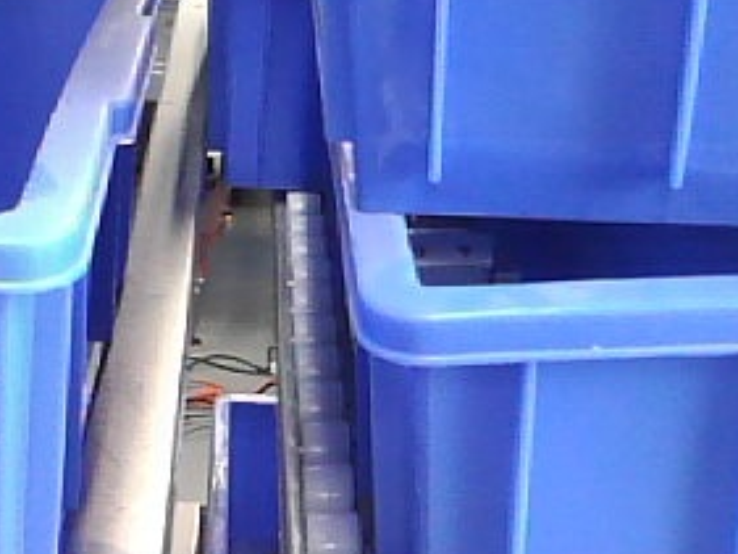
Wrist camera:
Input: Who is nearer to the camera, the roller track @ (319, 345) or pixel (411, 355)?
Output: pixel (411, 355)
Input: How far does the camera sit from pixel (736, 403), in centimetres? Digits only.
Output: 36.0
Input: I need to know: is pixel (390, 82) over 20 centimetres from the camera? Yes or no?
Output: Yes
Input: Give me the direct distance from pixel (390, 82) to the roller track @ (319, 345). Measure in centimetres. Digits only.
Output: 31.4
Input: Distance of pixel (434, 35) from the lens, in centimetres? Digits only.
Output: 35.8
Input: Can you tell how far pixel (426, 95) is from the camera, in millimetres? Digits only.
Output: 367
